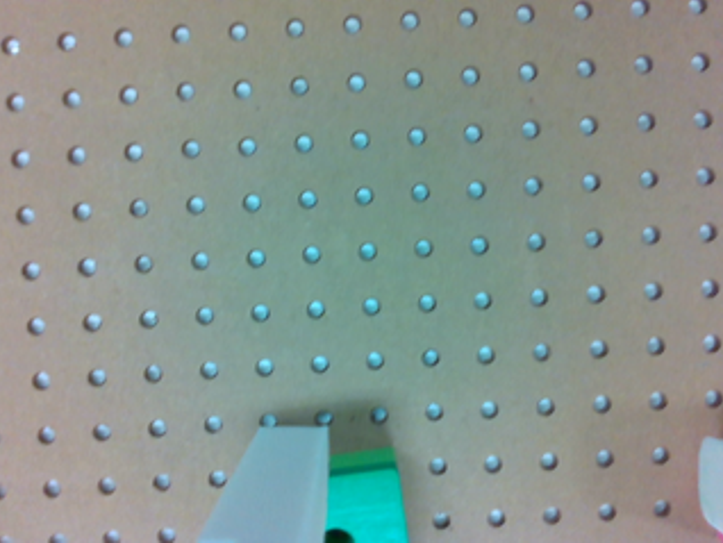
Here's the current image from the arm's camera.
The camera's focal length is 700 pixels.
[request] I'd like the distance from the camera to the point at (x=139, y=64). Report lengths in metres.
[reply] 0.310 m
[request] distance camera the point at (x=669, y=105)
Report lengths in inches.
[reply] 12.2 in
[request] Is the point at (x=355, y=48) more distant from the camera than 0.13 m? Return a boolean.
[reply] True
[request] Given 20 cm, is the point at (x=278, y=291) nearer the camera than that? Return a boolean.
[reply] False
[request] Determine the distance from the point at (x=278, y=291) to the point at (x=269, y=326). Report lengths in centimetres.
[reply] 1.6 cm
